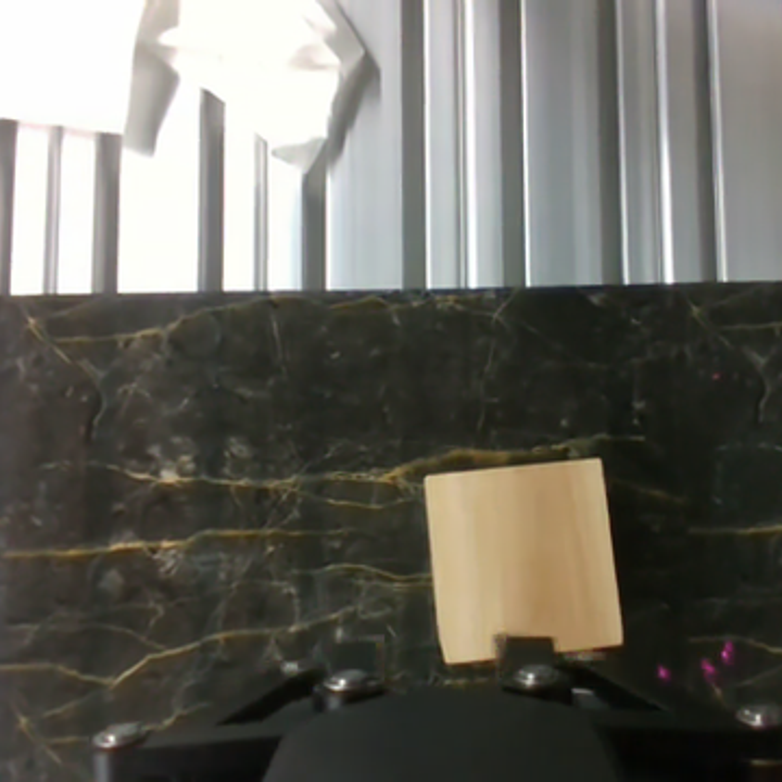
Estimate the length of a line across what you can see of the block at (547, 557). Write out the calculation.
Actual size ≈ 6.1 cm
Edges: (430, 570), (614, 551)
Size in pixels = √((614 − 430)² + (570 − 551)²) = 185 px
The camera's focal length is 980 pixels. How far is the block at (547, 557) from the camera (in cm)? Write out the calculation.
Distance from the camera = focal length × actual size ÷ size in pixels = 980 × 6.1 ÷ 185 = 32.3 cm
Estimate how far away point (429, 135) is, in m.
0.398
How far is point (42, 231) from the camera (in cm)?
38.3
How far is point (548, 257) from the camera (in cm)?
39.5
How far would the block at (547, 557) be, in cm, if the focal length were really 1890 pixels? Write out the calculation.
Distance from the camera = focal length × actual size ÷ size in pixels = 1890 × 6.1 ÷ 185 = 62.3 cm
